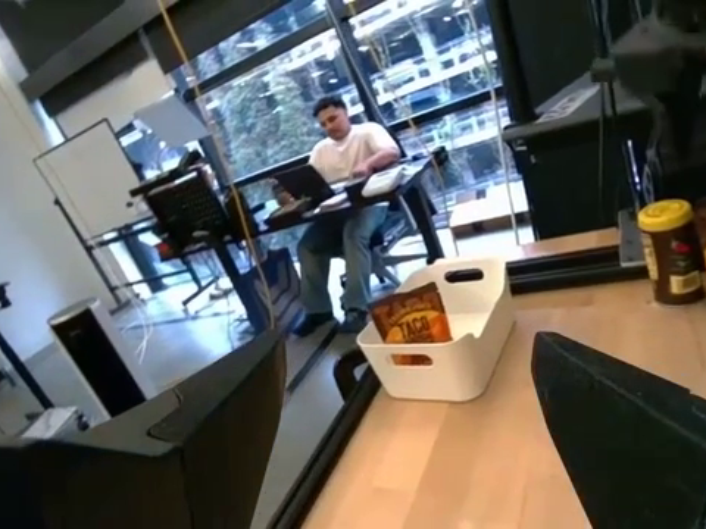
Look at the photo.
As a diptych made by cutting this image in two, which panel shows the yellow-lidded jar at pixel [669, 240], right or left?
right
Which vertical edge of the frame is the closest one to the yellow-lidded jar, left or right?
right
